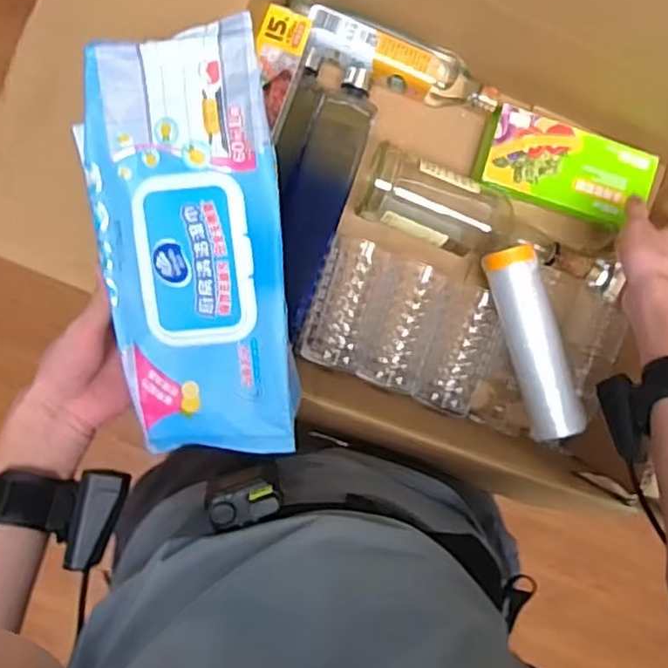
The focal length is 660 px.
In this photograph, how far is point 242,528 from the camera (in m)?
0.482

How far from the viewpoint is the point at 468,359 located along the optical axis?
71.2cm

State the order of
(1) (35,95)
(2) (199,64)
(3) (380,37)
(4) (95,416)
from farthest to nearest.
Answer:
1. (3) (380,37)
2. (1) (35,95)
3. (4) (95,416)
4. (2) (199,64)

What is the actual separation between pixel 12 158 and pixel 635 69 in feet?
2.025

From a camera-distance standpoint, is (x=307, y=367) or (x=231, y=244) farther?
(x=307, y=367)

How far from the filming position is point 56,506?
502mm

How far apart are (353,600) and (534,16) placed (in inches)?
22.36

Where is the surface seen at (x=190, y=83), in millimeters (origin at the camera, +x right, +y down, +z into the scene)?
(-96, -168, 437)

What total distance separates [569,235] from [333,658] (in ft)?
1.874

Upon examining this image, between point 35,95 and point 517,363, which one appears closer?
point 35,95

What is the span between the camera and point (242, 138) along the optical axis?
1.450ft

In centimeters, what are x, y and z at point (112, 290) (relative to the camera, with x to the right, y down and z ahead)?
(-15.3, -3.1, 46.4)

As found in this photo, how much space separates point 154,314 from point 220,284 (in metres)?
0.053

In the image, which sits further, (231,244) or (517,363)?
(517,363)

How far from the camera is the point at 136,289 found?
0.468 metres

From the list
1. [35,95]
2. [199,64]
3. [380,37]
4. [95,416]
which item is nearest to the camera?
[199,64]

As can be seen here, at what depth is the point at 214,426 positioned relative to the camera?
0.484 meters

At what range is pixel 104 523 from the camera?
0.505 meters

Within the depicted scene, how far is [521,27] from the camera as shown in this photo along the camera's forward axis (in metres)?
0.668

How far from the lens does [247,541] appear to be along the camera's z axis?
0.470 meters

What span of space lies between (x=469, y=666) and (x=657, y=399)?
10.21 inches

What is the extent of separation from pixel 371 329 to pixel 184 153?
1.059 ft

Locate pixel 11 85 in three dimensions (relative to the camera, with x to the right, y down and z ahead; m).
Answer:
(-0.293, -0.227, 0.606)
